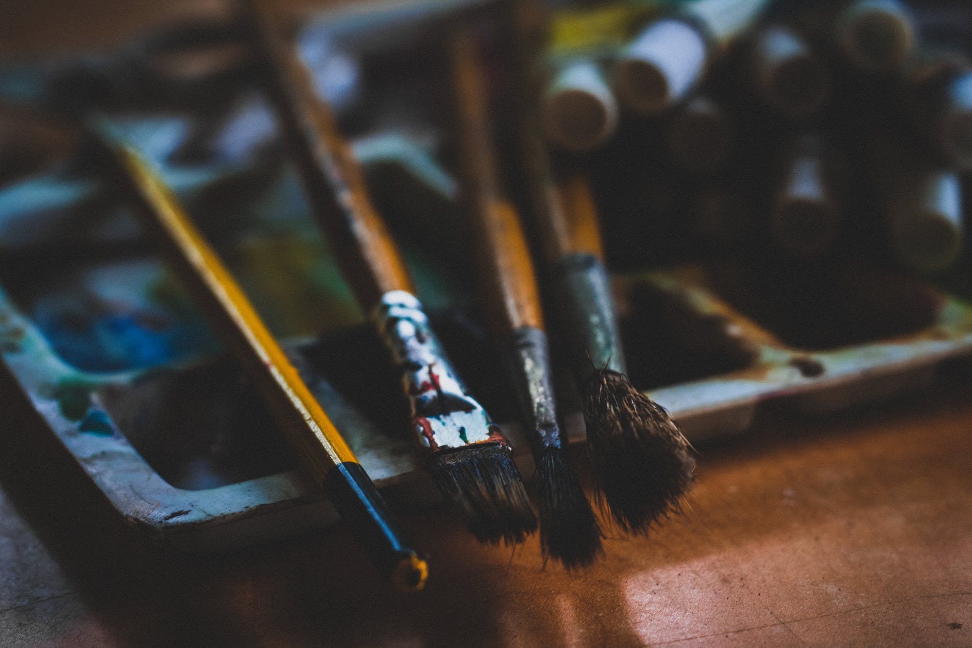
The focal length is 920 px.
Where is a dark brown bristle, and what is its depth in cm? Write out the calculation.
Location: (635, 452)
Edges: (604, 371), (660, 518)
Span in the image = sqrt((660 - 604)^2 + (518 - 371)^2) = 157 px
Real span: about 2.8 cm
Depth = focal length * real span / span in the image = 920 * 2.8 / 157 = 16.4 cm
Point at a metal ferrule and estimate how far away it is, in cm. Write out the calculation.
Location: (430, 379)
Edges: (386, 294), (466, 443)
Span in the image = sqrt((466 - 386)^2 + (443 - 294)^2) = 169 px
Real span: about 3.3 cm
Depth = focal length * real span / span in the image = 920 * 3.3 / 169 = 18.0 cm
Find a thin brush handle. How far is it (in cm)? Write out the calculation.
Location: (270, 373)
Edges: (103, 135), (418, 587)
Span in the image = sqrt((418 - 103)^2 + (587 - 135)^2) = 551 px
Real span: about 10.9 cm
Depth = focal length * real span / span in the image = 920 * 10.9 / 551 = 18.2 cm
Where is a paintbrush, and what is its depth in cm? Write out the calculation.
Location: (516, 317)
Edges: (454, 33), (575, 566)
Span in the image = sqrt((575 - 454)^2 + (566 - 33)^2) = 547 px
Real span: about 11.7 cm
Depth = focal length * real span / span in the image = 920 * 11.7 / 547 = 19.7 cm
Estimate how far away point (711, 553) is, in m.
0.17
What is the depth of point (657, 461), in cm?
15.9
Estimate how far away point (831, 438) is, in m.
0.20
